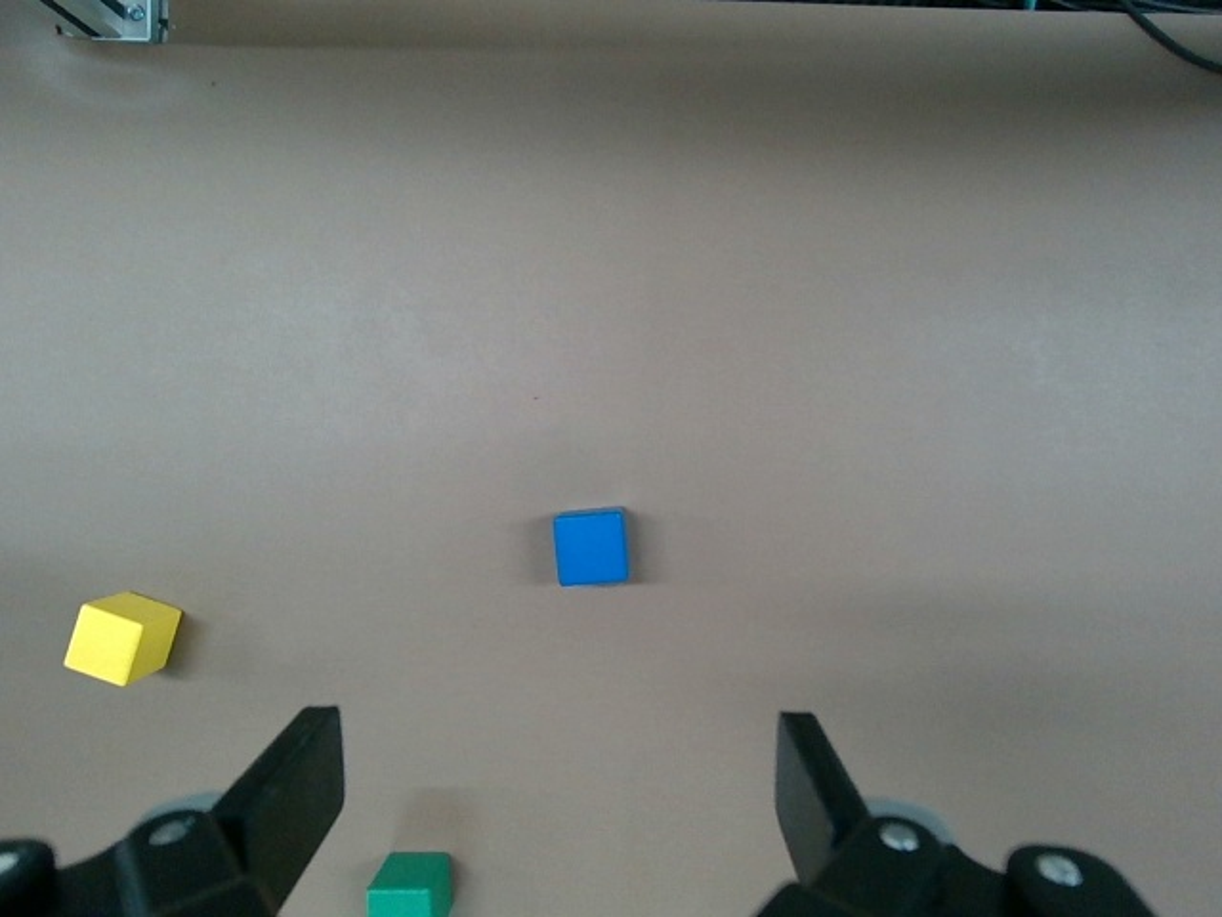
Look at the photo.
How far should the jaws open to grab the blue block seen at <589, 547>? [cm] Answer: About 5.3 cm across.
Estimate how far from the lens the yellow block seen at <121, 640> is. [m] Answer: It's roughly 0.541 m from the lens.
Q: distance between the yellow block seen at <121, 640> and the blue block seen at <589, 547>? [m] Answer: 0.354 m or so.
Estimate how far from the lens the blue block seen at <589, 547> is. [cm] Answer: Its depth is about 52.5 cm.
